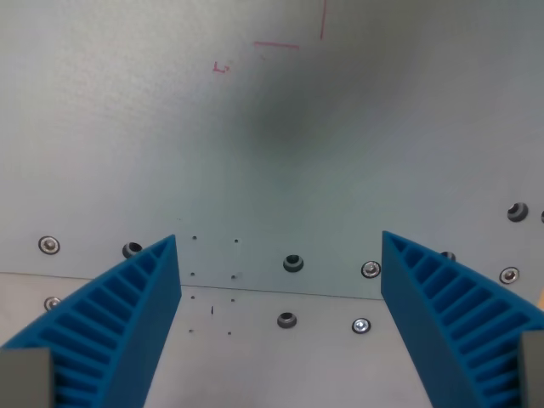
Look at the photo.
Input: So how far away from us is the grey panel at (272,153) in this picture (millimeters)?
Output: 465 millimeters.
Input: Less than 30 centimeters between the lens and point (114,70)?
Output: Nope.
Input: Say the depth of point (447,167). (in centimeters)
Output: 47.9 centimeters.
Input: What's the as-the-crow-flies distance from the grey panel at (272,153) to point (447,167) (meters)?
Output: 0.162 meters.
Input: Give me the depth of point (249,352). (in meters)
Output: 0.565 meters.
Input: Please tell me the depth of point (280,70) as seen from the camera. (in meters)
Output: 0.433 meters.
